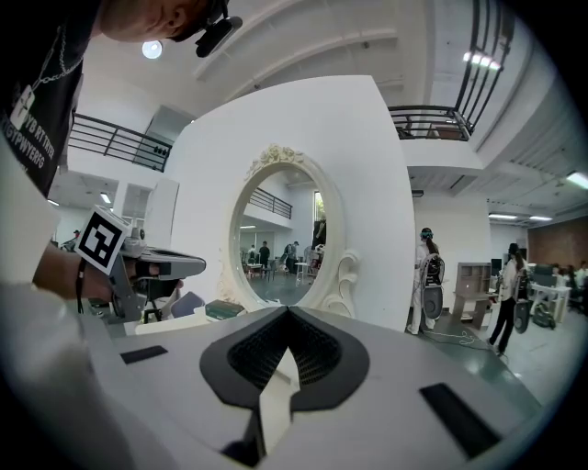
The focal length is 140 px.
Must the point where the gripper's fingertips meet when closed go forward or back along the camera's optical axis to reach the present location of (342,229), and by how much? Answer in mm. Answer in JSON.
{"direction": "forward", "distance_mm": 274}

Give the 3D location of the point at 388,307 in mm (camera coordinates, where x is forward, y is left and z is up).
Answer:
(320, -270, -197)

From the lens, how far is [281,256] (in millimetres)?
532

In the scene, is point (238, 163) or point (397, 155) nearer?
point (397, 155)

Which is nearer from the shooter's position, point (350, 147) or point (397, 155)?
point (397, 155)

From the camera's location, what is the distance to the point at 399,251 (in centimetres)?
32.6

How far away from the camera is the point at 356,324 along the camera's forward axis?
0.074m

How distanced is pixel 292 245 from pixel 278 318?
0.419 m

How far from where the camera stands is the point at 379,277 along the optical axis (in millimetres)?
340

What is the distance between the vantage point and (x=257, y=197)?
616 mm

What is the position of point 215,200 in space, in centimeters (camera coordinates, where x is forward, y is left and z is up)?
(77.7, 47.2, 23.2)

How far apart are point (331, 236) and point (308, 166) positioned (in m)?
0.251

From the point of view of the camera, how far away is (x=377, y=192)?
0.362 metres

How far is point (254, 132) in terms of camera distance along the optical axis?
664 millimetres

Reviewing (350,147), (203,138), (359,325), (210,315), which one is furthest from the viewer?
(203,138)

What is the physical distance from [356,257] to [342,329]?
0.320m

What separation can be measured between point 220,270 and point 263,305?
0.316 m

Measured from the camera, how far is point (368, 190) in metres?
0.373

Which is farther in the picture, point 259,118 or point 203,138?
point 203,138

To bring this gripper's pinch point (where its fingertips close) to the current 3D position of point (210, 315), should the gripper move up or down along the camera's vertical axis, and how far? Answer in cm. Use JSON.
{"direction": "down", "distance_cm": 26.3}

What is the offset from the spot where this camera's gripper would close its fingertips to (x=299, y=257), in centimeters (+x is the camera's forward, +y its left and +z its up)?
(38.3, -3.2, -1.7)

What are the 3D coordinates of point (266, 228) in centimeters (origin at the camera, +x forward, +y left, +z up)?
(58.3, 10.7, 4.2)

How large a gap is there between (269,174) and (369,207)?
0.433 meters

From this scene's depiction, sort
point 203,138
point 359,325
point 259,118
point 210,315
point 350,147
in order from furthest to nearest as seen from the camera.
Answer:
point 203,138
point 259,118
point 210,315
point 350,147
point 359,325

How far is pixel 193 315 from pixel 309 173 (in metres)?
0.907

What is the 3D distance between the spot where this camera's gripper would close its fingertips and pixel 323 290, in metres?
0.306

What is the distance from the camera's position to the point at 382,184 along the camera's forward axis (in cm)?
35.7
